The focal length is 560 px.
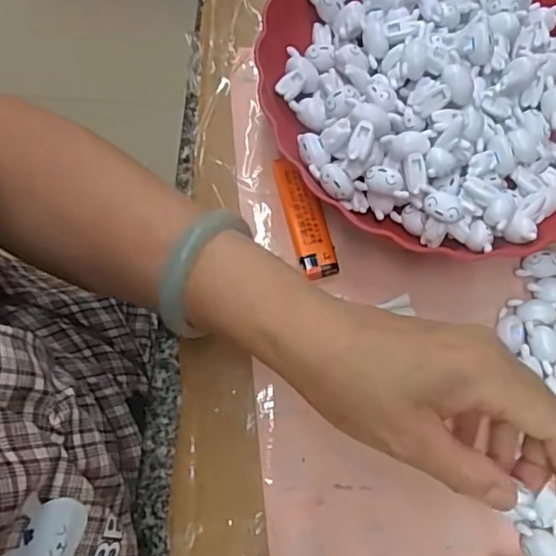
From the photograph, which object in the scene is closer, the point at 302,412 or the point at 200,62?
the point at 302,412

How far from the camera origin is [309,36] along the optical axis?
393 mm

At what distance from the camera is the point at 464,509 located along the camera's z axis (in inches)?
11.88

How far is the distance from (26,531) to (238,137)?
261 millimetres

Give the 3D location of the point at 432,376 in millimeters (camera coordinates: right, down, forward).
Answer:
(63, 40, 216)

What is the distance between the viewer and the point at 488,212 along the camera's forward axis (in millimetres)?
324

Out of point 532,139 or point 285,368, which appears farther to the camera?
point 532,139

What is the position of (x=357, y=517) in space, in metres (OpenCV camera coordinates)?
(0.046, 0.137, 0.306)

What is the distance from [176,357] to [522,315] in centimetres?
21.4

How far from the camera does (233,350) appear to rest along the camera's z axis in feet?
1.115

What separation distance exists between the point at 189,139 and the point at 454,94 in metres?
0.177

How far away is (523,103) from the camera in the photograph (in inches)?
14.12

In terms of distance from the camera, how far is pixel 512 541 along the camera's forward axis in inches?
11.55

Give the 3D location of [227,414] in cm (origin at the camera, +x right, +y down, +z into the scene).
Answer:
(-2.7, 8.1, 32.9)

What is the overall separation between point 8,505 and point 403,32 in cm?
33.2

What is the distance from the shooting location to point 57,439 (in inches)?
9.74

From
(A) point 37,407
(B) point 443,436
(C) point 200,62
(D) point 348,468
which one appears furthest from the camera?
(C) point 200,62

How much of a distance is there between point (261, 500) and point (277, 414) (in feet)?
0.158

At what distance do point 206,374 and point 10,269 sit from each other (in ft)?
0.561

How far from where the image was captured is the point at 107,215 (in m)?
0.286

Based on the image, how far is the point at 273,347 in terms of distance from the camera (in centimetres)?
24.1

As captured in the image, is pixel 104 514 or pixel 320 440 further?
pixel 320 440

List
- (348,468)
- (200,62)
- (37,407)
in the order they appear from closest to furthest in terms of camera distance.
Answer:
(37,407) < (348,468) < (200,62)
